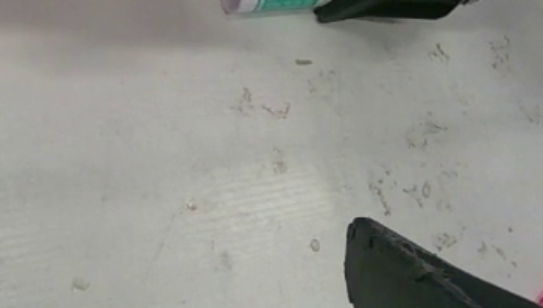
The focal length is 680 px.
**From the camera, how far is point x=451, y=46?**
approximately 50.1 cm

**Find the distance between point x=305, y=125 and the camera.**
approximately 39.9 cm

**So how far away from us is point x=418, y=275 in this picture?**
approximately 11.1 cm

